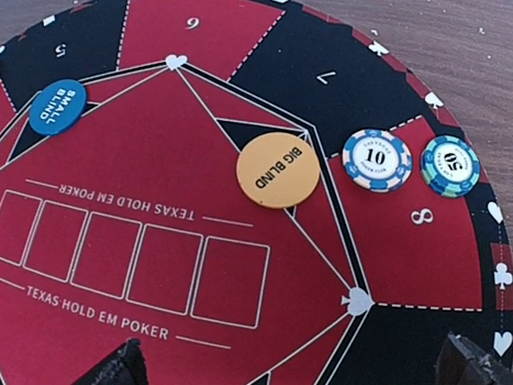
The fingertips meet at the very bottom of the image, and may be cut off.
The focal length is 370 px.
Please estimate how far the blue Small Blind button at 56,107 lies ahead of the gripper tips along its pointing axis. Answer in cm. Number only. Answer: 17
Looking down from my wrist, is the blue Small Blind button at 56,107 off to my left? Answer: yes
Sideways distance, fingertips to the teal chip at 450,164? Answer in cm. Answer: right: 10
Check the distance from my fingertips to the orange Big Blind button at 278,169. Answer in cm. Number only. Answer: 14
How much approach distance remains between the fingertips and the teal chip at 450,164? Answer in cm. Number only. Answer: 14
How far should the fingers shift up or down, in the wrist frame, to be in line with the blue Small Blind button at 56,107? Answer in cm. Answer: up: 3
